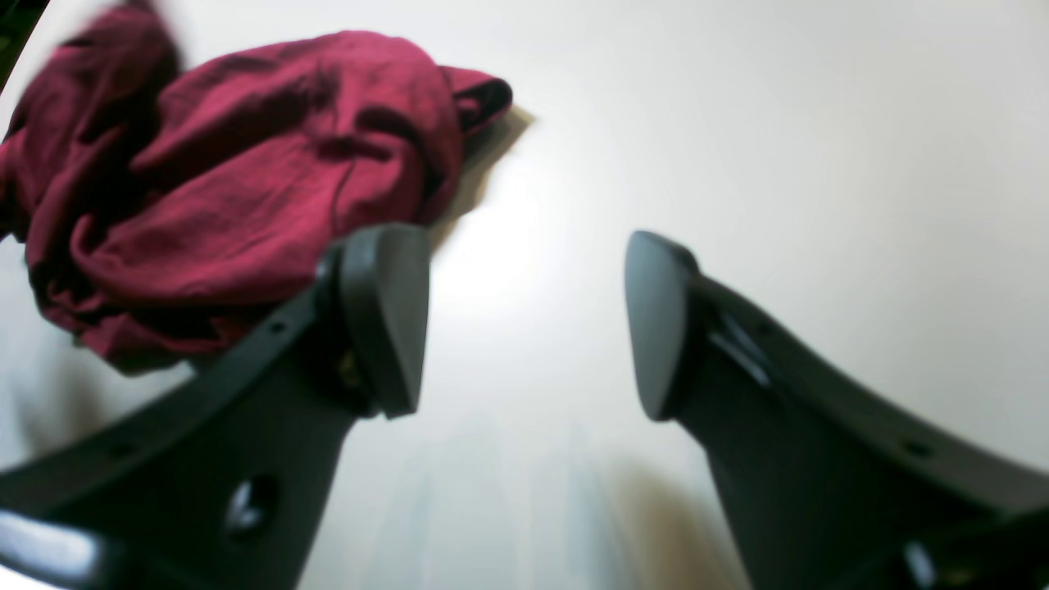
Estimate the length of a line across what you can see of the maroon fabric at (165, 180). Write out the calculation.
True size ≈ 22.7 cm
Endpoints: (28, 265), (396, 38)
Size in the image = sqrt((396 - 28)^2 + (265 - 38)^2) = 432 px
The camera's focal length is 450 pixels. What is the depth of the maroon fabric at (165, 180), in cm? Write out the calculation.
Depth = focal length * true size / size in the image = 450 * 22.7 / 432 = 23.6 cm
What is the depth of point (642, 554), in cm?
14.2
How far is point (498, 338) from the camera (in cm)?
18.1
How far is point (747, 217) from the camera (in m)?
0.167
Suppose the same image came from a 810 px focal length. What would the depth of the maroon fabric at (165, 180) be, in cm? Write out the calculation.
Depth = focal length * true size / size in the image = 810 * 22.7 / 432 = 42.6 cm
